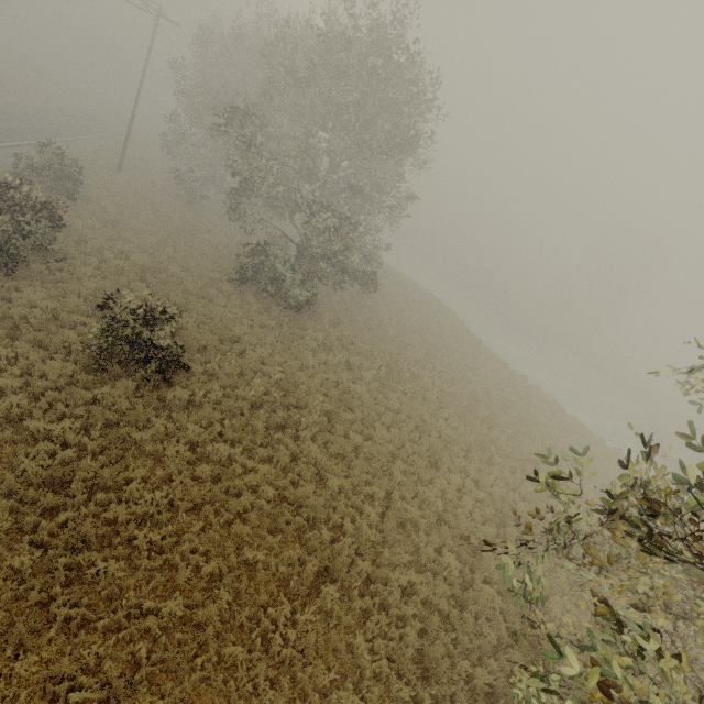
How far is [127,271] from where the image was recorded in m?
16.9

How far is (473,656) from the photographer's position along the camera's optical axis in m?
8.83

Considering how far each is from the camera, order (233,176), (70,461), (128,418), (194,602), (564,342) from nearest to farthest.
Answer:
1. (194,602)
2. (70,461)
3. (128,418)
4. (233,176)
5. (564,342)

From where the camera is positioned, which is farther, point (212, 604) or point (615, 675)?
point (212, 604)

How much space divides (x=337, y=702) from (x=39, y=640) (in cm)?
546

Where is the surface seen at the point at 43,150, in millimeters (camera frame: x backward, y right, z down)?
(-19938, -17476, -11433)

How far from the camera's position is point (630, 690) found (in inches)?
113

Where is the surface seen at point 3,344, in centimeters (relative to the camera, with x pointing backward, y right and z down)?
(-1070, -1058, -22)

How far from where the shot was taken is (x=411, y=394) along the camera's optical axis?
725 inches

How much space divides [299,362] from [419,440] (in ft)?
21.5

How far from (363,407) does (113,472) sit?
377 inches

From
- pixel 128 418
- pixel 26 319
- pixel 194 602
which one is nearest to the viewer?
pixel 194 602

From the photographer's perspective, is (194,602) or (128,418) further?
(128,418)

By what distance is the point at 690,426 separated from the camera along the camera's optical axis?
2.96 m

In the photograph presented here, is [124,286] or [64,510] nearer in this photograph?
[64,510]

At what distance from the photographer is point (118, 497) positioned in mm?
8578

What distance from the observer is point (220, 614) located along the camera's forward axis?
292 inches

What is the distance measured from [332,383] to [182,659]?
33.9ft

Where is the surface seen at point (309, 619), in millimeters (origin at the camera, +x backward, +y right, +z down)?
(-7699, -926, 5859)

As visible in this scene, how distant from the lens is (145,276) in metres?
17.4

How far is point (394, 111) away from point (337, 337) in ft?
37.8
